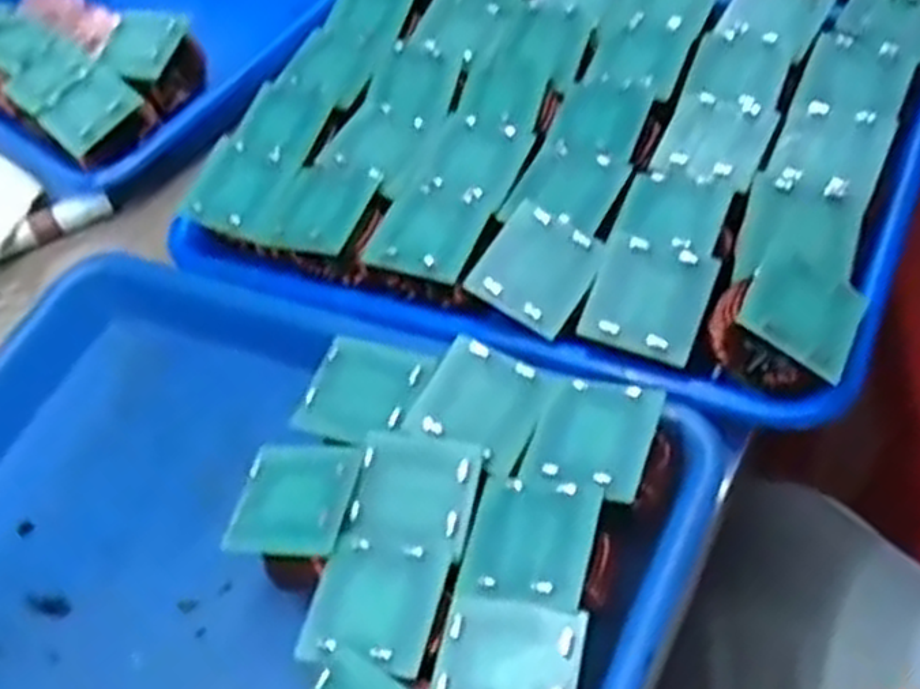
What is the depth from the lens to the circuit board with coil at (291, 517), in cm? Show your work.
Edges: (341, 446), (285, 588)
True span across the line of sight ≈ 5.7 cm
Span in the image = sqrt((341 - 285)^2 + (588 - 446)^2) = 153 px
Focal length ≈ 980 px
Distance = focal length * true span / span in the image = 980 * 5.7 / 153 = 36.5 cm
